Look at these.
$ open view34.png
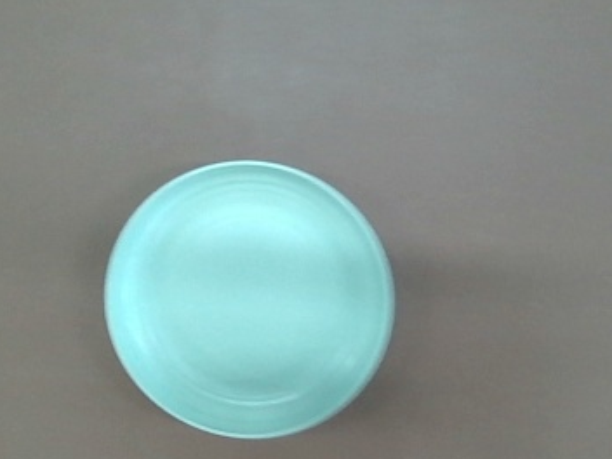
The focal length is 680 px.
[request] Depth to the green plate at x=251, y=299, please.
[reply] approximately 0.483 m
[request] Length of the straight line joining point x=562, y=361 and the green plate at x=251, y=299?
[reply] approximately 0.234 m
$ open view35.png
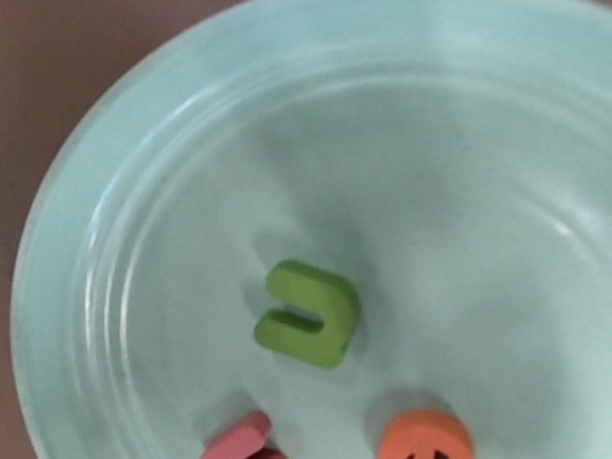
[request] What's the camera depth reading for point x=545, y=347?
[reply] approximately 0.163 m
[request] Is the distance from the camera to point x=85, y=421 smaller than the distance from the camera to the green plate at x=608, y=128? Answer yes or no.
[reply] no
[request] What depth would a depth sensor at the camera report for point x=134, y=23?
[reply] approximately 0.172 m
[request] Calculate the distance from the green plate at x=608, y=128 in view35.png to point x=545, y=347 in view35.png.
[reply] approximately 0.054 m
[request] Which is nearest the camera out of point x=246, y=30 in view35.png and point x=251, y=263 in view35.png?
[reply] point x=246, y=30 in view35.png
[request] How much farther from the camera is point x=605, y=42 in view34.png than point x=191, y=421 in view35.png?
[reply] 0.272 m
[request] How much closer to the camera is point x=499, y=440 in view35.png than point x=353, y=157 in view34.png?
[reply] 0.303 m
